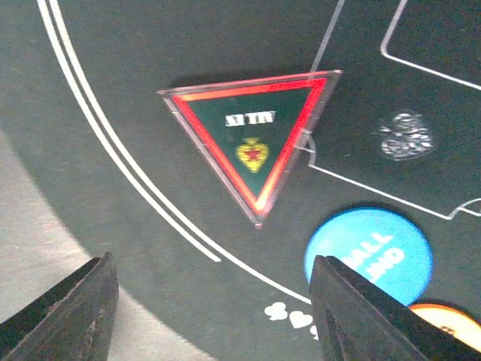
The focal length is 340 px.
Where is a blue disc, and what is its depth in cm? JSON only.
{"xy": [369, 254], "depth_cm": 13.7}
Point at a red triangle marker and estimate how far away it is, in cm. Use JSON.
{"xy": [255, 133], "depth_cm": 14.0}
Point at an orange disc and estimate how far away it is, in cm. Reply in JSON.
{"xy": [447, 315], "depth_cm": 13.7}
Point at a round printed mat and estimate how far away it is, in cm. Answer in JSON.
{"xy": [190, 1], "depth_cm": 13.5}
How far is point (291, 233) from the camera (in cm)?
14.6
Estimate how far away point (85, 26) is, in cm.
14.6
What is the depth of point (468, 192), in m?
0.13
